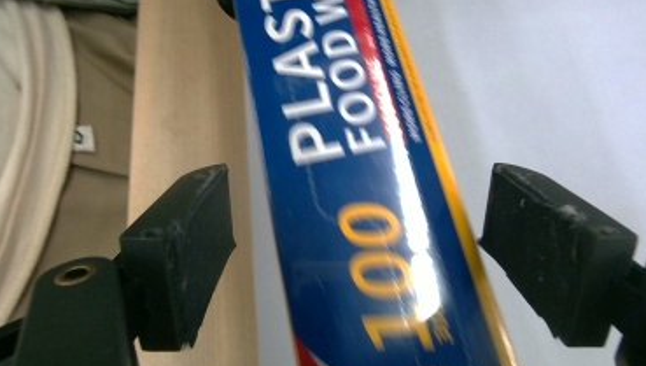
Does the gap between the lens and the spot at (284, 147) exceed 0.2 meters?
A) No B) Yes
A) No

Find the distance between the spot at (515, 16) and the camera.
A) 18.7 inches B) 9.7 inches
B) 9.7 inches

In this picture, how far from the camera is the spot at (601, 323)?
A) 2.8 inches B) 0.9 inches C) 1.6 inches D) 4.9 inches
A) 2.8 inches

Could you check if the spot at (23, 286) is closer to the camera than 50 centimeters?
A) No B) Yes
B) Yes

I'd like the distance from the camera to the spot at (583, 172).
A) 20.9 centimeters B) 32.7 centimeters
A) 20.9 centimeters

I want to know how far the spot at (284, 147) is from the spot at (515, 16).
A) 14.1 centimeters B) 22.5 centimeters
B) 22.5 centimeters

